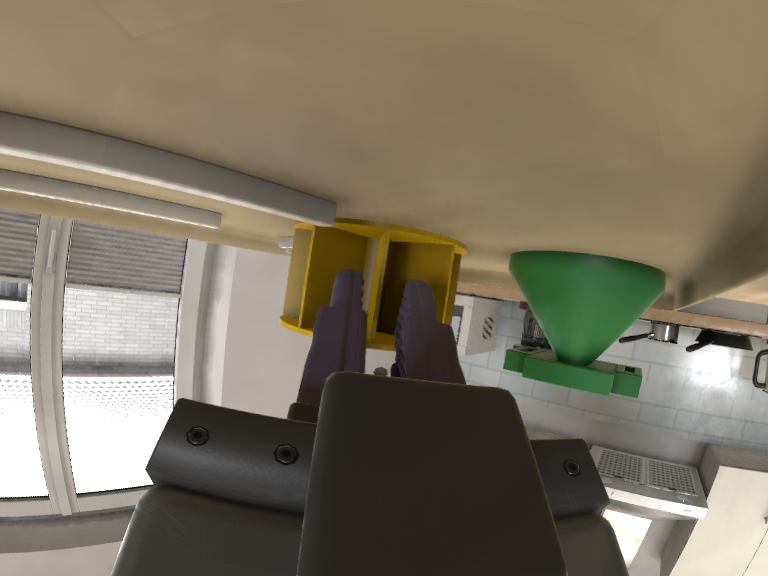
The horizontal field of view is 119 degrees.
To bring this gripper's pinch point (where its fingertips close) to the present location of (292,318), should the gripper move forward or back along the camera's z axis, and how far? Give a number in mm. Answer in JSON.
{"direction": "forward", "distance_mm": 46}

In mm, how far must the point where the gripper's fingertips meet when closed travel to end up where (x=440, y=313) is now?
38

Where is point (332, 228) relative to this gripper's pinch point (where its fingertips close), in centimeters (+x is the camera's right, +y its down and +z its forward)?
(-2.4, -3.6, 2.4)

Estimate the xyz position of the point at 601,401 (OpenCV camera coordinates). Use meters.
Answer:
(1.104, 0.576, 1.600)

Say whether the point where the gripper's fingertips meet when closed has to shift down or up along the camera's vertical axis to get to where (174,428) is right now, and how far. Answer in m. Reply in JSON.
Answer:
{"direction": "down", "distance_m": 0.021}

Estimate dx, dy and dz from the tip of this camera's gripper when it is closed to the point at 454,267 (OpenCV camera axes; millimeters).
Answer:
(43, -18, 57)

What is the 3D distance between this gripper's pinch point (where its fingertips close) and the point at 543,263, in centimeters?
7.8

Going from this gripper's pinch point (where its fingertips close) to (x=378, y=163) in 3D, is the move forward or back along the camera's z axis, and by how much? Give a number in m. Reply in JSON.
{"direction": "back", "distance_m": 0.077}

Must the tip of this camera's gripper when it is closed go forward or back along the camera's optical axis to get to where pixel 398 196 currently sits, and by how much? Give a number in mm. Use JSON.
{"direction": "back", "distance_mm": 48}

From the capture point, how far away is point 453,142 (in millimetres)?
63

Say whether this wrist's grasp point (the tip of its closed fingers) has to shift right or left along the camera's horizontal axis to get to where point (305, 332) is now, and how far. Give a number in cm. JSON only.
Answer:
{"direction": "left", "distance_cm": 3.5}

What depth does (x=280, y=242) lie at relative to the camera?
29.5 cm

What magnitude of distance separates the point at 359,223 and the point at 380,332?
68 mm

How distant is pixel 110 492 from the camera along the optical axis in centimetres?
112.6

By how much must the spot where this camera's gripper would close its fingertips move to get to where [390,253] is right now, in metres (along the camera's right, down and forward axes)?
(0.005, -0.025, 0.045)

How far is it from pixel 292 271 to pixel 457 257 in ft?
0.315

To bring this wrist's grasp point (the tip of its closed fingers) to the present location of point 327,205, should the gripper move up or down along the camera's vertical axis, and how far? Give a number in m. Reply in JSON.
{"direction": "up", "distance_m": 0.036}

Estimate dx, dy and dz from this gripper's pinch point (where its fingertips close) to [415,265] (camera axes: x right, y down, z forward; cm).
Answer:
(1.8, -1.8, 3.5)

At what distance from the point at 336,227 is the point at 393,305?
52 millimetres

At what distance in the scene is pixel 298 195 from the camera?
119 millimetres
